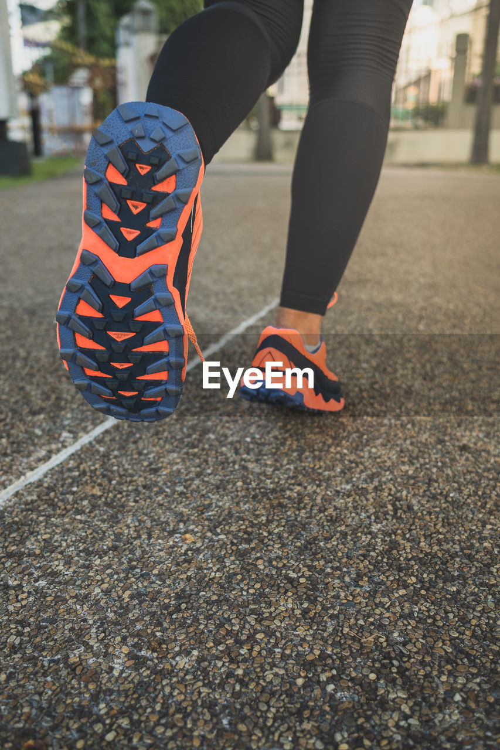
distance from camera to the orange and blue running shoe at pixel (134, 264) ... 83.5 centimeters
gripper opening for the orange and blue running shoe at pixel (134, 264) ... 9.7 centimeters
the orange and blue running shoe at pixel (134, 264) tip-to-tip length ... 26.5 centimeters
